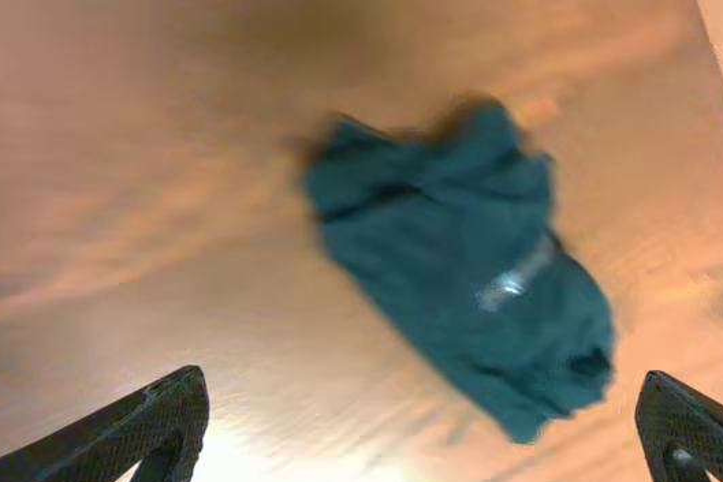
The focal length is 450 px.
**Measure longest side of the dark cloth. (Unit: centimeters)**
24.8 centimetres

**Determine whether the dark cloth is narrower than 6 centimetres. (Y/N)**
N

**Tell me the distance between the camera and the dark cloth. (Unit: centimeters)**
29.0 centimetres

